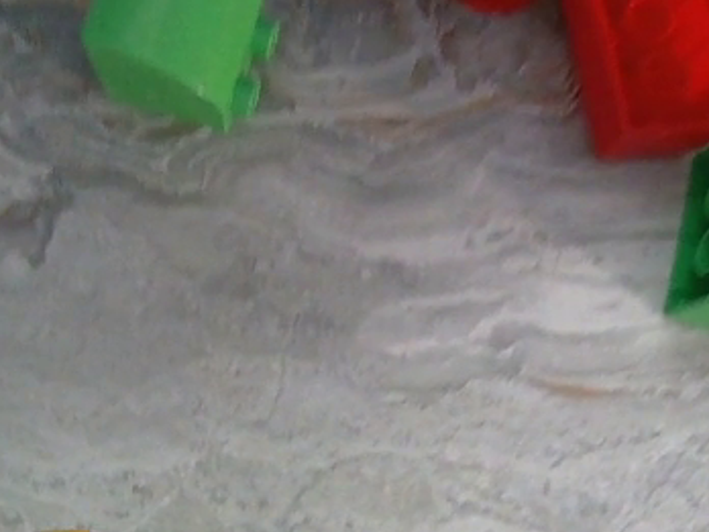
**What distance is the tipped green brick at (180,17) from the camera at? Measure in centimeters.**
17.6

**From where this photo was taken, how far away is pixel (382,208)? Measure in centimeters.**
20.0

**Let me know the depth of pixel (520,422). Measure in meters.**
0.192

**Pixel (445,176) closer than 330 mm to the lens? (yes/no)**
Yes

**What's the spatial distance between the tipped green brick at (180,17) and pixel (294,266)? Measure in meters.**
0.060

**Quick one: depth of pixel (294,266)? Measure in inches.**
7.7

